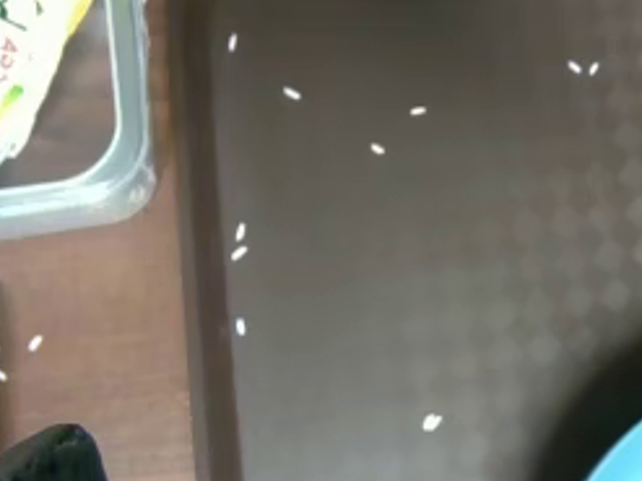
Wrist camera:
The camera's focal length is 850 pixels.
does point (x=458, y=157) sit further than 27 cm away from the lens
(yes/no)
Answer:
Yes
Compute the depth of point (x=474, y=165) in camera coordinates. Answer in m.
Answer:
Close to 0.360 m.
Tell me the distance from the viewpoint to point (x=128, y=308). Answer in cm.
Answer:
Maybe 35.4 cm.
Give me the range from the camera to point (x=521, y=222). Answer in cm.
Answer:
I'd estimate 35.7 cm.
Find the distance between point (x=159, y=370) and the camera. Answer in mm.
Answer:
Estimated at 351 mm.
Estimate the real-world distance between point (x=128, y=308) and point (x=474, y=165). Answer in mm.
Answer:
Approximately 149 mm.
